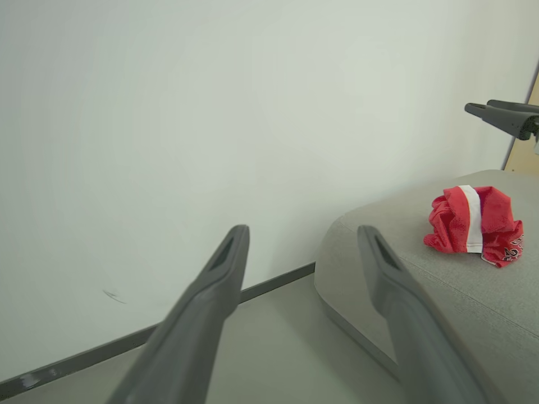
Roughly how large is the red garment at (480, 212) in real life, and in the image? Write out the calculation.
Actual size ≈ 12.4 cm
Endpoints: (470, 252), (488, 187)
Size in the image = √((488 − 470)² + (252 − 187)²) = 67 px
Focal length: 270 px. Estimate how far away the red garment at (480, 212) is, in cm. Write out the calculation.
Distance from the camera = focal length × actual size ÷ size in the image = 270 × 12.4 ÷ 67 = 50.0 cm
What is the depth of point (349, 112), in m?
0.84
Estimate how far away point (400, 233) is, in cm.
61.2
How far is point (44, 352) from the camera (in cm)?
58.5
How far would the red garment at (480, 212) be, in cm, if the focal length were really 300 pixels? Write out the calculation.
Distance from the camera = focal length × actual size ÷ size in the image = 300 × 12.4 ÷ 67 = 55.5 cm
